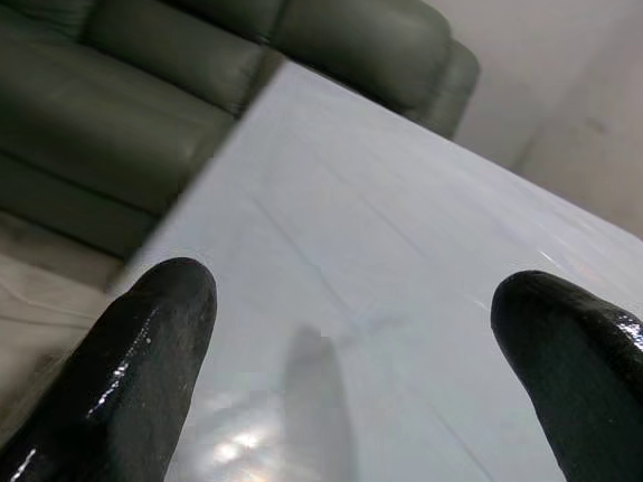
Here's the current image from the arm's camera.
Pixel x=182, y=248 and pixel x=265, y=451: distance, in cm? 10 cm
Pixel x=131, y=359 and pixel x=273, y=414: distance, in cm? 9 cm
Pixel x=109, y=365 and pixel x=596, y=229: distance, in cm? 78 cm
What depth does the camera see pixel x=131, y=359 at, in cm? 6 cm
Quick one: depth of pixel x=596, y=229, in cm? 69 cm
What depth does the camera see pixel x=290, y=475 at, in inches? 5 in
